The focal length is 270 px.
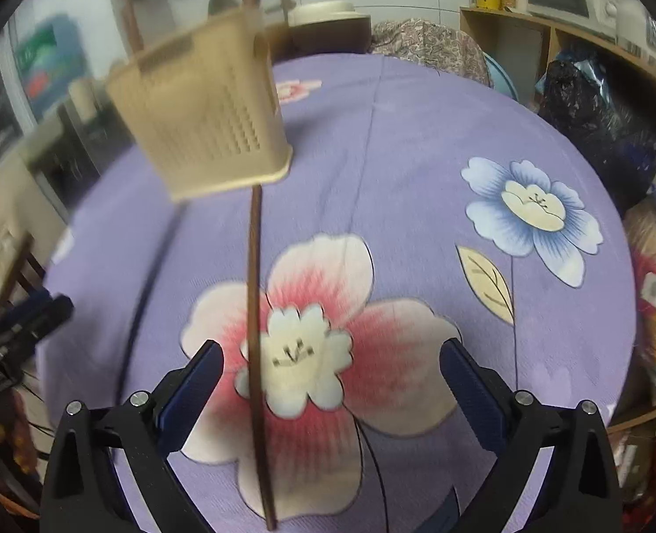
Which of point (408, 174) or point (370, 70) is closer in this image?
point (408, 174)

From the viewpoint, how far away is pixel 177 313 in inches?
6.49

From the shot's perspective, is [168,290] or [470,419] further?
[168,290]

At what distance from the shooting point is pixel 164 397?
0.069m

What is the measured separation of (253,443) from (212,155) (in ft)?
0.721

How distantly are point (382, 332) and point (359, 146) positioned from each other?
189 mm

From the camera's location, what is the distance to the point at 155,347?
0.496 ft

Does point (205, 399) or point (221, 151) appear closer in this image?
point (205, 399)

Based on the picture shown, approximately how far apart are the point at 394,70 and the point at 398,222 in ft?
1.319

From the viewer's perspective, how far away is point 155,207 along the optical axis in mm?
249

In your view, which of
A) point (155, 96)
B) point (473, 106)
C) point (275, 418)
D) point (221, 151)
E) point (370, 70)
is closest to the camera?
point (275, 418)

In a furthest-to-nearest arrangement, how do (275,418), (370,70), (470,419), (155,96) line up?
(370,70)
(155,96)
(275,418)
(470,419)

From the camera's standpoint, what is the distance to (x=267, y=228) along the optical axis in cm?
19.8

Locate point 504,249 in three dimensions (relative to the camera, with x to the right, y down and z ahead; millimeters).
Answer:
(119, -11, 154)

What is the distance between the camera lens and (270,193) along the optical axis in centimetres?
22.4

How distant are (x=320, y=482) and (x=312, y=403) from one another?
41mm

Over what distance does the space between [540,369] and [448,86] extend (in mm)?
430

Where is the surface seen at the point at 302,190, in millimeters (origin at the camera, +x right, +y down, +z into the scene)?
(-21, -63, 218)

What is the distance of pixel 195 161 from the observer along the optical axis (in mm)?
212

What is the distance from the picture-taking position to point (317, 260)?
0.173m

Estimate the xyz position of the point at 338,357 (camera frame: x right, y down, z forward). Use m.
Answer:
(0.006, 0.047, 0.134)

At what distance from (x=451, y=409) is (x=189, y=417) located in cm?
11.4

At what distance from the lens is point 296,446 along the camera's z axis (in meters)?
0.109
